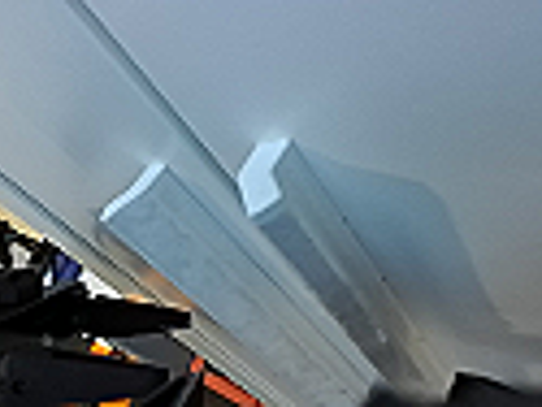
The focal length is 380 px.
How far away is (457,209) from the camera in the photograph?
0.327 feet

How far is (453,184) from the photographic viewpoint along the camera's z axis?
0.094 meters

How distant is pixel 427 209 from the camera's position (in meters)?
0.105

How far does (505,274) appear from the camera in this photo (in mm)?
109

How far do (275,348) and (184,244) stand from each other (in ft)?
0.260

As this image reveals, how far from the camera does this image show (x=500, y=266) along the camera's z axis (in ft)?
0.352

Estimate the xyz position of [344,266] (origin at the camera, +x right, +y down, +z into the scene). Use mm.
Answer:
(23, 20, 120)

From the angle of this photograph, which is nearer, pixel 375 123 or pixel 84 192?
pixel 375 123

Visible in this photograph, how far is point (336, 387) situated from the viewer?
0.225m

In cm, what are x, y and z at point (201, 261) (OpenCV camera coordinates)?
(-3.2, 2.7, 17.1)

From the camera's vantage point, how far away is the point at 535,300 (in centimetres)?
11.1

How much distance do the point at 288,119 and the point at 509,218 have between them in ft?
0.200

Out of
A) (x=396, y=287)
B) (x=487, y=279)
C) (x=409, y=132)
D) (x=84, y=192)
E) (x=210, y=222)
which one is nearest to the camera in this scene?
(x=409, y=132)

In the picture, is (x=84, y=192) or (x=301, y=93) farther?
(x=84, y=192)

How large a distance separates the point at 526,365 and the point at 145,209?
0.519 feet

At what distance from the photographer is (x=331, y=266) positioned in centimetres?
11.4

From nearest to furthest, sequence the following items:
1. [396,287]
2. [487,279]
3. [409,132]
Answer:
1. [409,132]
2. [487,279]
3. [396,287]

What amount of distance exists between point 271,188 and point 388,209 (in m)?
0.037

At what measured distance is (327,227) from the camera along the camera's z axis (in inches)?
4.59

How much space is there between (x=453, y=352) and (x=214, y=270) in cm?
11.0

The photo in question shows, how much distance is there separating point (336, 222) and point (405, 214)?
0.022 metres

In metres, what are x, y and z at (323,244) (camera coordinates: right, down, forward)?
(0.015, 0.012, 0.112)

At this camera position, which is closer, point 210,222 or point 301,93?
point 301,93
